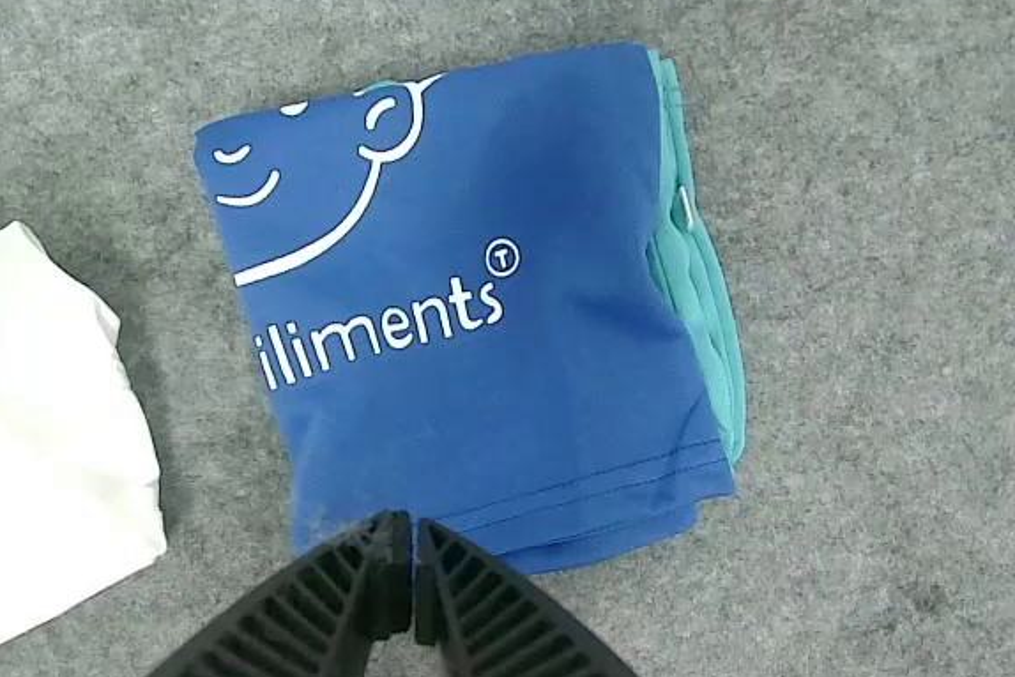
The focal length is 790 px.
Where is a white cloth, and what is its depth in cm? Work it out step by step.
Pixel: (22, 467)
Endpoints: (24, 228), (24, 630)
Span in pixels = 630 - 228 = 402 px
Real span ≈ 14.2 cm
Depth = focal length · real span / span in pixels = 790 · 14.2 / 402 = 27.9 cm
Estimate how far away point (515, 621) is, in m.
0.11
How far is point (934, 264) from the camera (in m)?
0.32
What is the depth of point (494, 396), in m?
0.27
